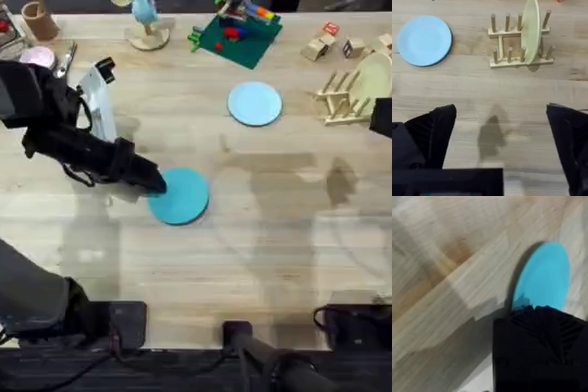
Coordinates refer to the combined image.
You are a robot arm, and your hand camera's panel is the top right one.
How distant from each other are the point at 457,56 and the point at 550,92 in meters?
0.205

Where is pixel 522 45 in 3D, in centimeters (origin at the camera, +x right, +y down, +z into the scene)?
(6.2, -10.1, 37.9)

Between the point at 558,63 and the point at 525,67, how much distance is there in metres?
0.068

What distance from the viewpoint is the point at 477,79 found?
40.6 centimetres

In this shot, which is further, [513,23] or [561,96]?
[513,23]

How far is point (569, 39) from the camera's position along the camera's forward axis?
0.406 metres

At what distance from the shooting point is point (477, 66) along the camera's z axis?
1.350ft

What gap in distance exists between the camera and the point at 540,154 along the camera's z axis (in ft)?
1.212

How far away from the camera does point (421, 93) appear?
1.346 ft

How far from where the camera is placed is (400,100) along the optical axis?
41.1 centimetres

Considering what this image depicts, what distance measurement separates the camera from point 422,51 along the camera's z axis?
0.422 m

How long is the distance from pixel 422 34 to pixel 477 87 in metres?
0.167

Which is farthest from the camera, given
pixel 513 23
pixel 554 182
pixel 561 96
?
pixel 513 23

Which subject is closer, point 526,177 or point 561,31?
point 526,177

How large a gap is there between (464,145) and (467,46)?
203 millimetres

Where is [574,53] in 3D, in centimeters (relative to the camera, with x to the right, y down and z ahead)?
(17.3, -9.3, 40.0)

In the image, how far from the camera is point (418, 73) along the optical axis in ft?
1.374
